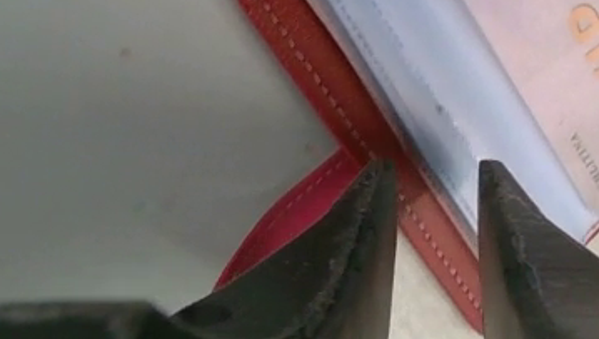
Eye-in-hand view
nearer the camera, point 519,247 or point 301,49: point 519,247
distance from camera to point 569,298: 3.0 in
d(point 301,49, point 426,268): 2.4 in
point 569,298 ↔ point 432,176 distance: 3.2 in
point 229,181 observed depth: 5.9 in
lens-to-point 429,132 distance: 5.9 in
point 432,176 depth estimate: 6.1 in
